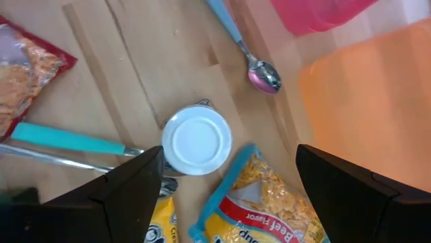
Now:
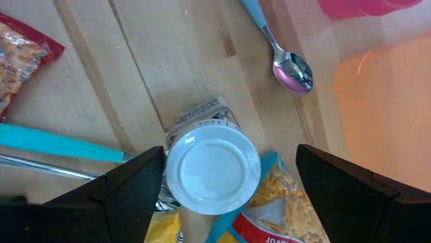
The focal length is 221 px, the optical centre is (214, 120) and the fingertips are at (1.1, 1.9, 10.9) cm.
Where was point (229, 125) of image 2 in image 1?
[212, 109]
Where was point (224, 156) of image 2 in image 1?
[205, 130]
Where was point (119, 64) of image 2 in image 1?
[122, 72]
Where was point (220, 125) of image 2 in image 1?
[204, 107]
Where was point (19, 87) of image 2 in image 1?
[39, 91]
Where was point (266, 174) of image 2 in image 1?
[245, 162]
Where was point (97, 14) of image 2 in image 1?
[105, 32]
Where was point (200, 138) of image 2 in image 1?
[187, 116]
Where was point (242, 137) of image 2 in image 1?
[220, 118]
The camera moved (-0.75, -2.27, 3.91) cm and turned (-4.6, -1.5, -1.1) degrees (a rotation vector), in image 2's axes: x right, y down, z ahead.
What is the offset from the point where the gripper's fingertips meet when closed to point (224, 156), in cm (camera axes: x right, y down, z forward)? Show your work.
In image 1: (205, 130)
Lens distortion: small
Without the rotation = (205, 130) rotated by (4.6, 1.5, 1.1) degrees = (211, 112)
Disparity in y = 112 − 156 = -44 px
Pixels from centre = 112 − 120 = -8 px
Depth = (focal length × move down − pixels from centre × move ahead) ÷ disparity = (221 × (-2.27) − (-8) × 3.91) ÷ (-44) = (-501.67 − (-31.28)) ÷ (-44) = -470.39 ÷ (-44) = 10.7 cm
Right of the camera = (x − centre x) × depth ÷ focal length = (224 − 214) × 10.7 ÷ 221 = 0.5 cm
Down from the camera = (y − centre y) × depth ÷ focal length = (156 − 120) × 10.7 ÷ 221 = 1.7 cm
From the fingertips = (right, down, depth) − fingertips = (0.5, 1.7, 10.7) − (1.1, 1.9, 10.9) = (-0.6, -0.2, -0.2) cm
Between the fingers? yes
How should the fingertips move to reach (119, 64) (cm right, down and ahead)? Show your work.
In image 1: (122, 72)
Lens distortion: small
Without the rotation = (122, 72) rotated by (4.6, 1.5, 1.1) degrees = (128, 52)
Disparity in y = 52 − 64 = -12 px
Pixels from centre = 52 − 120 = -68 px
Depth = (focal length × move down − pixels from centre × move ahead) ÷ disparity = (221 × (-2.27) − (-68) × 3.91) ÷ (-12) = (-501.67 − (-265.88)) ÷ (-12) = -235.79 ÷ (-12) = 19.6 cm
Right of the camera = (x − centre x) × depth ÷ focal length = (119 − 214) × 19.6 ÷ 221 = -8.4 cm
Down from the camera = (y − centre y) × depth ÷ focal length = (64 − 120) × 19.6 ÷ 221 = -5.0 cm
From the fingertips = (right, down, depth) − fingertips = (-8.4, -5.0, 19.6) − (1.1, 1.9, 10.9) = (-9.5, -6.9, 8.7) cm
Between the fingers? no
